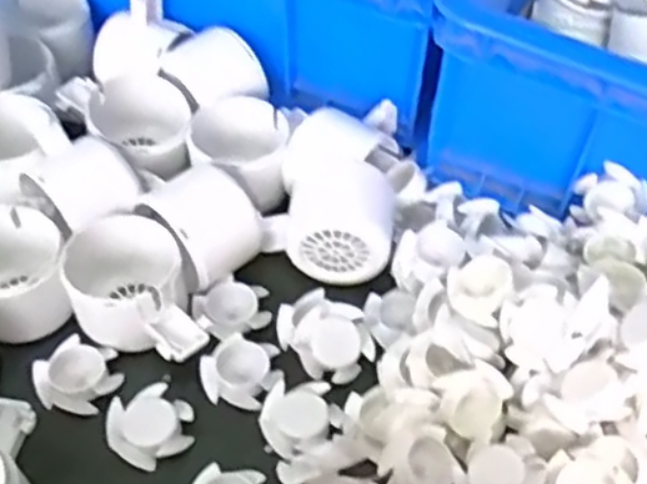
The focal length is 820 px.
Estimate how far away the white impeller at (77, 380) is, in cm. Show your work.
Endpoints: (31, 376), (124, 376)
True span ≈ 4.8 cm
Apparent span = 124 − 31 = 93 px
Depth = focal length × true span ÷ apparent span = 820 × 4.8 ÷ 93 = 42.3 cm
